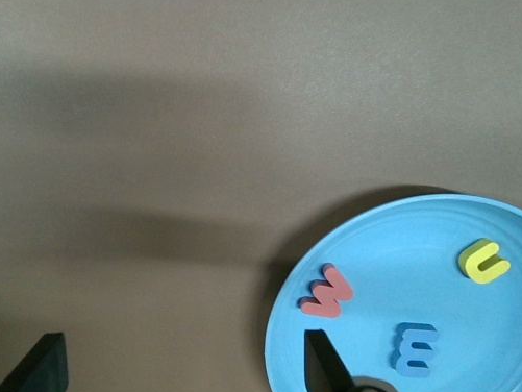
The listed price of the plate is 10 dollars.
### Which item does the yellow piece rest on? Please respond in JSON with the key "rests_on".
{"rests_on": "blue plate"}

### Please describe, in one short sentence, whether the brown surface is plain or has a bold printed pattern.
The brown surface is plain, with no bold printed pattern.

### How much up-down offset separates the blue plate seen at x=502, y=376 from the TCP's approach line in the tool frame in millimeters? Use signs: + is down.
+78

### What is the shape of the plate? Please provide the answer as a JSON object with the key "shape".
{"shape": "round"}

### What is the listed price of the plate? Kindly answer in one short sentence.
The listed price of the plate is 10 dollars.

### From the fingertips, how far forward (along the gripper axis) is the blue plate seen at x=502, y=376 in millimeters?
94

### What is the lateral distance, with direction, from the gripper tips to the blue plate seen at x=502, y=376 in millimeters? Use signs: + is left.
-206

